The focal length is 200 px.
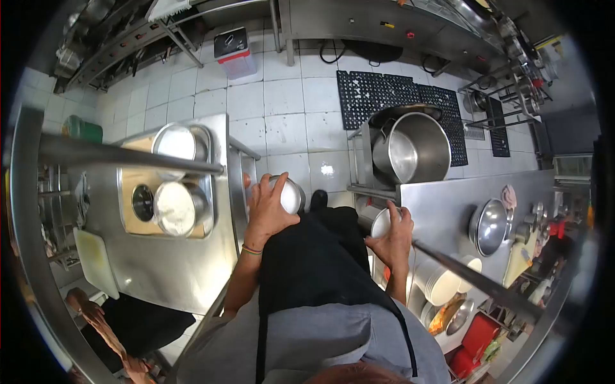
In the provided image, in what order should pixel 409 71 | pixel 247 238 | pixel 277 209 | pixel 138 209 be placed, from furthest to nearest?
pixel 409 71
pixel 138 209
pixel 277 209
pixel 247 238

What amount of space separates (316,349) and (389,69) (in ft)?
5.802

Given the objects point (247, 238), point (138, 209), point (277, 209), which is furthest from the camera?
point (138, 209)

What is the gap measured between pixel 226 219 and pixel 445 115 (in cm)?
185.8

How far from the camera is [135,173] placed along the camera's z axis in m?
0.465

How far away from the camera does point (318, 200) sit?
1356 millimetres

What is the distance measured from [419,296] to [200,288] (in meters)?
0.794

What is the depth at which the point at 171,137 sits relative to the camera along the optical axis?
43.3cm

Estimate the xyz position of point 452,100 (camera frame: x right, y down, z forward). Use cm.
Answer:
(141.4, -80.8, 136.0)

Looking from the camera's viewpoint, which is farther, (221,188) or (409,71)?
(409,71)

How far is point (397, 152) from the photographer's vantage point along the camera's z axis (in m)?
1.031

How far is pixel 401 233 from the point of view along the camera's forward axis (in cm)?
40.9

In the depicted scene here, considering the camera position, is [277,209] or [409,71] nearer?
[277,209]

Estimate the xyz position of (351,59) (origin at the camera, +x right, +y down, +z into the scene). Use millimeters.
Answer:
(375, -998, 1308)

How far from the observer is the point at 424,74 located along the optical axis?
4.362 ft

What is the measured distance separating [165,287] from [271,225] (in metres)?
0.553

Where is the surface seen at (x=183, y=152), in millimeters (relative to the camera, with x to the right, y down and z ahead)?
(-308, -84, 431)

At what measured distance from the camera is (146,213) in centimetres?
50.3

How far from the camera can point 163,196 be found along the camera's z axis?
0.454 metres

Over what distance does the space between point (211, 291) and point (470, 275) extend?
75.3cm

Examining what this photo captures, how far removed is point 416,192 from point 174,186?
71.4 centimetres

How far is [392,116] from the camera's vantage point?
77.8cm

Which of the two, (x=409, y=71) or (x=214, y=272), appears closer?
(x=214, y=272)
